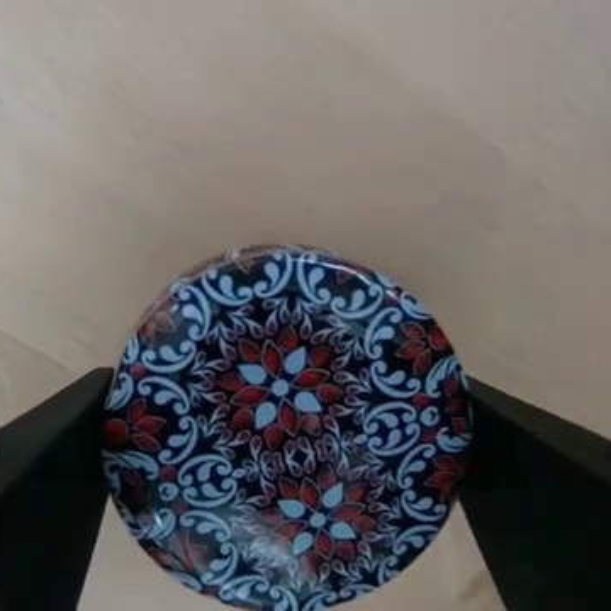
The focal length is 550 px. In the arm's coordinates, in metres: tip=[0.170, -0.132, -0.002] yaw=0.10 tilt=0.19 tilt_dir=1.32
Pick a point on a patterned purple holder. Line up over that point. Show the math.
Patterned purple holder: at (282, 423)
Spot straight below the gripper: (285, 397)
Gap right in the image ≈ -0.004 m
Gap up in the image ≈ 0.003 m
Image right, in the arm's axes = (cos(yaw), sin(yaw)) = (cos(0.10), sin(0.10)) = (0.995, 0.100)
Image up, in the arm's axes = (-sin(yaw), cos(yaw)) = (-0.100, 0.995)
Move = gap right · image right + gap up · image up = -0.004 · (0.995, 0.100) + 0.003 · (-0.100, 0.995) = (-0.004, 0.003) m
New position = tip + move = (0.170, -0.132) + (-0.004, 0.003) = (0.166, -0.129) m
Length of the move = √((-0.004)² + 0.003²) = 0.005 m
Already lined up (within 0.02 m)? 0.005 < 0.02, so yes
